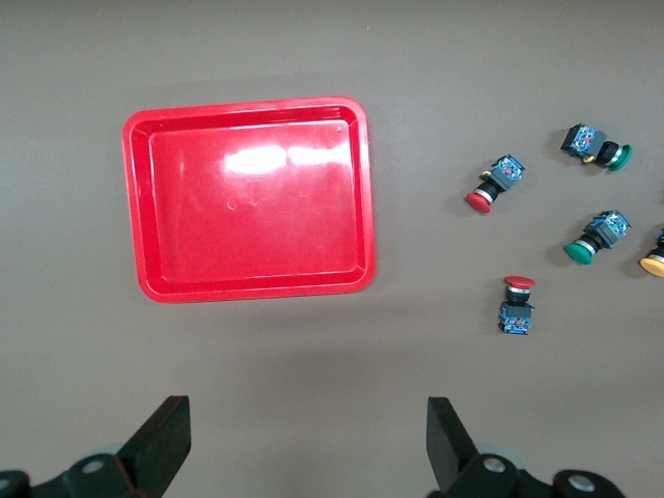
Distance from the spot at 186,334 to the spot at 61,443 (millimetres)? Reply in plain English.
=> Straight-line distance, the spot at 61,443 to the spot at 186,334: 264 mm.
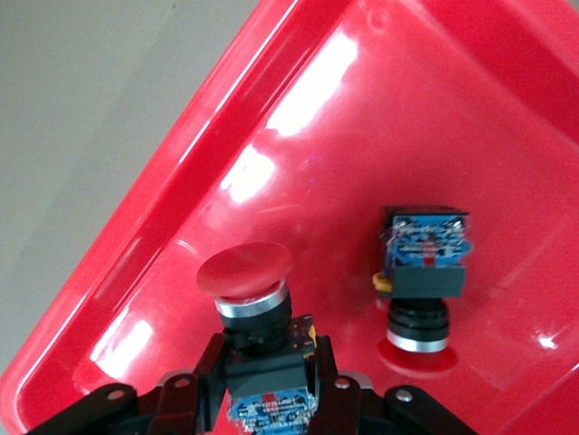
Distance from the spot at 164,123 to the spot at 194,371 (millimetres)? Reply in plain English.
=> Straight-line distance, the spot at 194,371 to the spot at 164,123: 122 mm.
